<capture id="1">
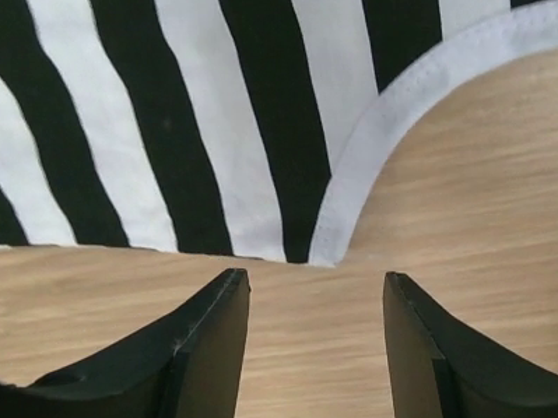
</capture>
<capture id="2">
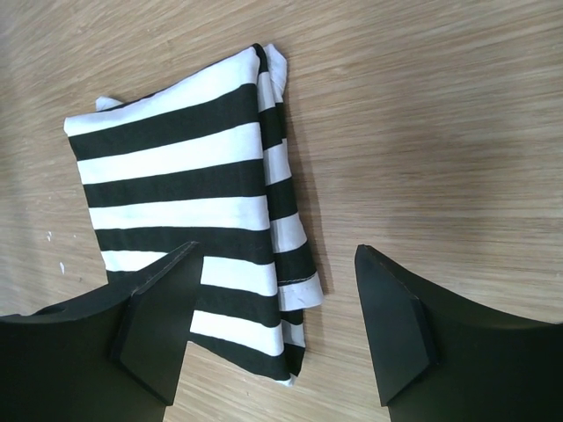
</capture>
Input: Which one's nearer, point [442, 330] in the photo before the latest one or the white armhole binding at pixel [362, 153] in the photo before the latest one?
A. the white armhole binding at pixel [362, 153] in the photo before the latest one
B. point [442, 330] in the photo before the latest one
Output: B.
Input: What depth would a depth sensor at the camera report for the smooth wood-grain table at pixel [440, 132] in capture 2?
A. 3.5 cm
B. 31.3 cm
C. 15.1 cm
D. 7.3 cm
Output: C.
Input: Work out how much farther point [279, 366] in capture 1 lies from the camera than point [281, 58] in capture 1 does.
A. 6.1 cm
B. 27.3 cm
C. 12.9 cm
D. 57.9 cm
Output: A.
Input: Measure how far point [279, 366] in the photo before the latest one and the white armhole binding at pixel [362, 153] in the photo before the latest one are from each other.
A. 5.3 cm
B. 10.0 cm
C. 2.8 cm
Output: B.
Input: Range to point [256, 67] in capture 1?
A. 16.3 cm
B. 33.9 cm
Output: A.
